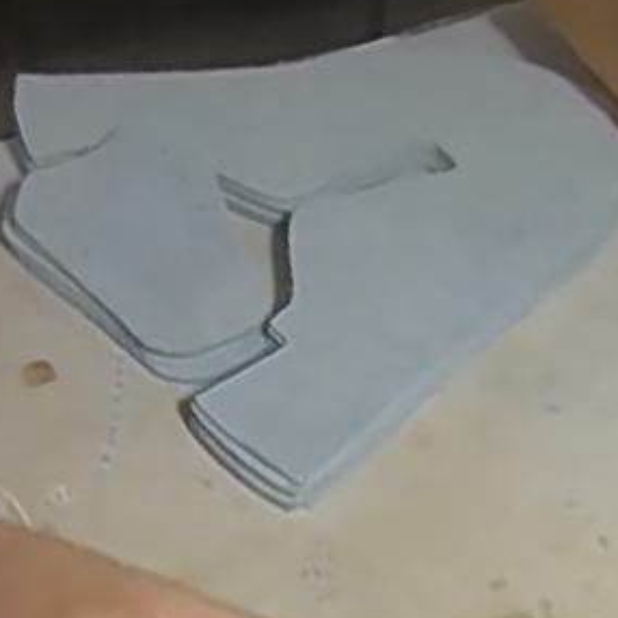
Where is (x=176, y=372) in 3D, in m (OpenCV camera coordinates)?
(-0.053, 0.025, 0.489)

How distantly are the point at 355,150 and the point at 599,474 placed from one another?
18.3 centimetres

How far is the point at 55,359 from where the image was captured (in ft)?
1.611

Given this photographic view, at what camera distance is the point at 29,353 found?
49.0cm

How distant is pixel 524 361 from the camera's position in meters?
0.519

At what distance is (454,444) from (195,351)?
0.352 ft

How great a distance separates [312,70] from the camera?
60.8 cm

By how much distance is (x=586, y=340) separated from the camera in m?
0.534

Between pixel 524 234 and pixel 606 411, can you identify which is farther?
pixel 524 234

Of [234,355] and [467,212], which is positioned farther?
[467,212]

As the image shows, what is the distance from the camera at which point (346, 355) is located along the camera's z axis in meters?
0.499

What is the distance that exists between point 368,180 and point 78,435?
0.602 ft

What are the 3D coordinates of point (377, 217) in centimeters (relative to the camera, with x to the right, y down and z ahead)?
(3.0, -4.1, 55.1)

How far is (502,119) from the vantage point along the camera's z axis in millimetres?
600

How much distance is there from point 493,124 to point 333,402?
189mm

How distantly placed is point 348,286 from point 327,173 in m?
0.063

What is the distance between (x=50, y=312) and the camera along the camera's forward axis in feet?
1.656

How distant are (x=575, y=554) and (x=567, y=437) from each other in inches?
2.10

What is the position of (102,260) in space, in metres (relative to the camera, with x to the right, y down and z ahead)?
(-0.088, -0.021, 0.518)

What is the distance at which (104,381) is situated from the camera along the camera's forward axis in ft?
1.591

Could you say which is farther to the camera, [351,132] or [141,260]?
[351,132]
